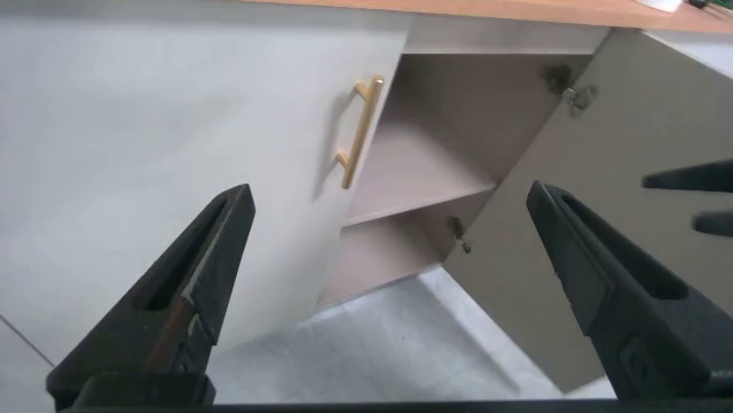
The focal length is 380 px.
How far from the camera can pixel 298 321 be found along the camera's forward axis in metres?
0.861

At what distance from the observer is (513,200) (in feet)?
2.510

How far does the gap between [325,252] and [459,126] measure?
17.69 inches

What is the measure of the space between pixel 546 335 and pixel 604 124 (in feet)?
1.525

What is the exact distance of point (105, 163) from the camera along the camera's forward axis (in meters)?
0.332

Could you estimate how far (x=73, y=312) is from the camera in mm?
461

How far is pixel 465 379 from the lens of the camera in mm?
951

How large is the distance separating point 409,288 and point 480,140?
472mm

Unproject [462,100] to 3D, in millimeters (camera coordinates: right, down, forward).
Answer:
(223, -254, 855)

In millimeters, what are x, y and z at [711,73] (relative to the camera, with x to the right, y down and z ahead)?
(449, -177, 476)

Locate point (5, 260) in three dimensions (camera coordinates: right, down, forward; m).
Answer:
(-0.347, 0.048, 0.356)

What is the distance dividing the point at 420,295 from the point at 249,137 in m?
0.807

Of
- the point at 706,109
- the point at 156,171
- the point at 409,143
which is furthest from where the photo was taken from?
the point at 409,143

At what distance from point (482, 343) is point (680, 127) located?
71.9 centimetres

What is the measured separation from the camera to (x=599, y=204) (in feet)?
2.072

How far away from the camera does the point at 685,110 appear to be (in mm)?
506

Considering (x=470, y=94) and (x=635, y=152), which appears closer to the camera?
(x=635, y=152)

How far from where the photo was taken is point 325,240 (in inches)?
24.98

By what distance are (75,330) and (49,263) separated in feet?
0.524

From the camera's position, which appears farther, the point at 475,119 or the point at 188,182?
the point at 475,119

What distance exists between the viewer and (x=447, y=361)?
3.177 feet

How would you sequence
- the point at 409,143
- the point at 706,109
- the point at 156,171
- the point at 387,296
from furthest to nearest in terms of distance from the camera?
the point at 387,296 → the point at 409,143 → the point at 706,109 → the point at 156,171

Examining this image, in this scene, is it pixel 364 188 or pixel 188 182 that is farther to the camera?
pixel 364 188
